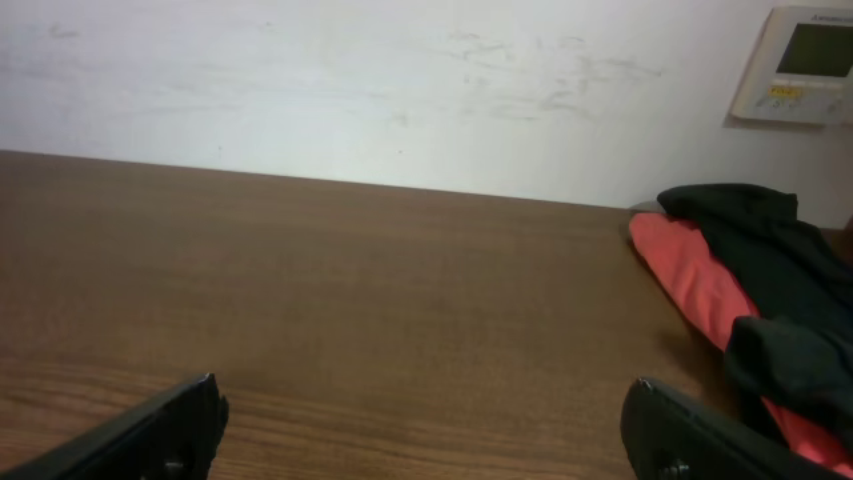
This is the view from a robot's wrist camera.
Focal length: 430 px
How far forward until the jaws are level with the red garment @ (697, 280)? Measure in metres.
In the pointing direction, the distance still to close between the jaws and the red garment is 0.297 m.
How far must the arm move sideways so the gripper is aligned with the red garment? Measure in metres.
Seen from the wrist camera, the red garment is offset from the fingertips by 0.268 m to the right.
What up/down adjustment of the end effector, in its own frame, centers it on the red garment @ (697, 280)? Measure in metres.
The TCP, moving up or down in the gripper frame to center on the red garment @ (697, 280), needs to go 0.141 m down.
